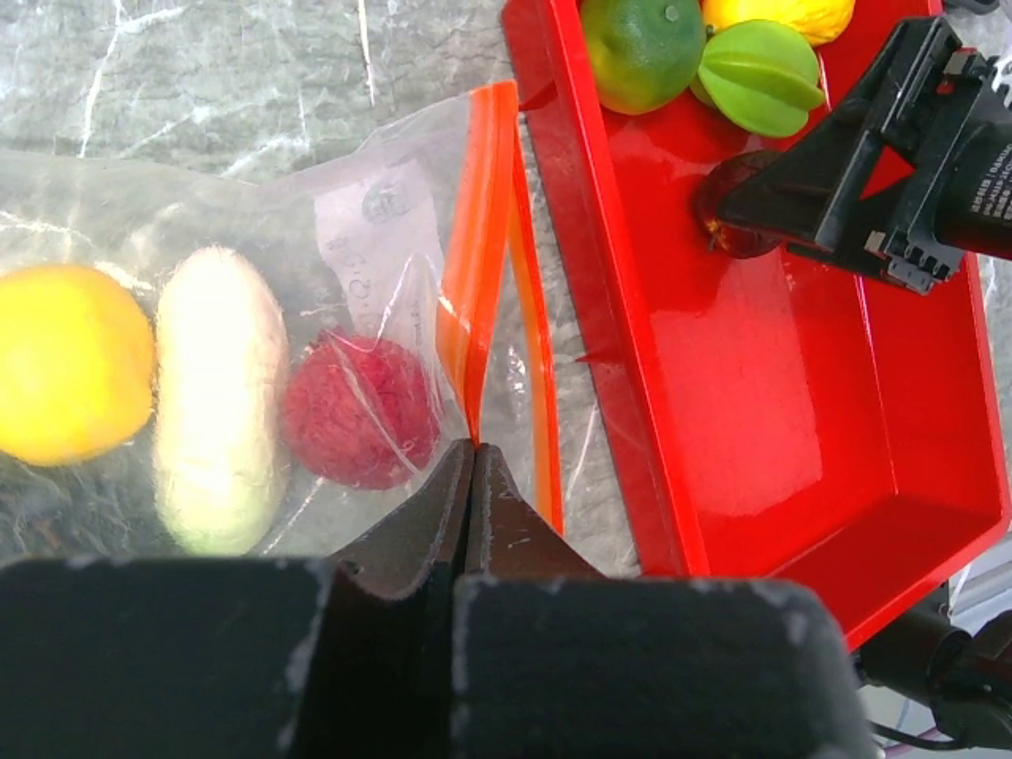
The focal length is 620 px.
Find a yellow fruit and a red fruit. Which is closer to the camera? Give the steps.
Yellow fruit: pixel (75, 332), depth ≈ 21.7 cm
Red fruit: pixel (359, 422), depth ≈ 24.9 cm
Compare the depths: 21.7 < 24.9
Closer to the camera: yellow fruit
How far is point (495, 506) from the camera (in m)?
0.101
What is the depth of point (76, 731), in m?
0.028
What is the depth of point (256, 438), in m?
0.242
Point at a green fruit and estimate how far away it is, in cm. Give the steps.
Position in the image: (761, 71)
Edge pixels: (725, 115), (802, 37)
Span in pixels = √((802 - 725)² + (115 - 37)²) = 110 px
True span ≈ 6.7 cm
Distance = focal length · true span / span in pixels = 620 · 6.7 / 110 = 37.8 cm
